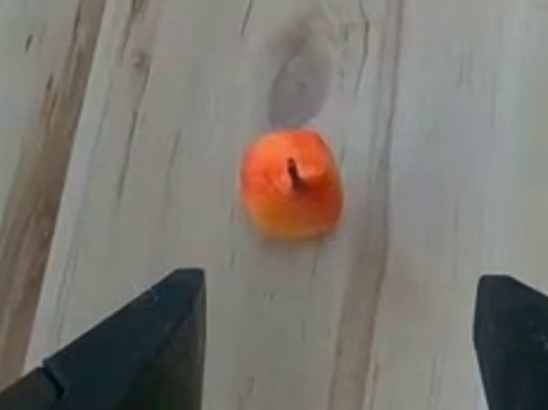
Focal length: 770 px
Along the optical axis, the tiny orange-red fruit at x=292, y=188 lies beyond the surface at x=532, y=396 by 11.5 cm.
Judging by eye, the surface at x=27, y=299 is 22.7 cm from the camera.
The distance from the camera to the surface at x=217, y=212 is 23.1 cm.
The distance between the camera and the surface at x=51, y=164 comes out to 23.5 cm.
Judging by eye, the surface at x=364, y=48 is 23.9 cm from the camera.
